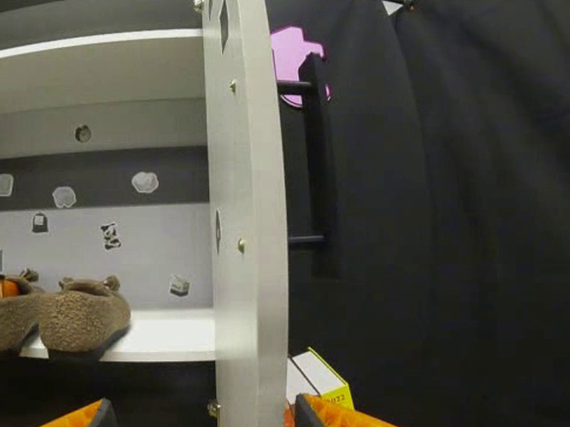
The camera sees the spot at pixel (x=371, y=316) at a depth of 87.8 centimeters.
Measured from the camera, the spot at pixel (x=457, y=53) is 82.6 centimeters away.
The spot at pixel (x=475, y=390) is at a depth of 72.2 centimeters.
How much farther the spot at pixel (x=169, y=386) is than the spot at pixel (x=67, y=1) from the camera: 17.9 centimeters.
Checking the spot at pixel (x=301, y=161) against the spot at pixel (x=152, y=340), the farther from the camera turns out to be the spot at pixel (x=301, y=161).
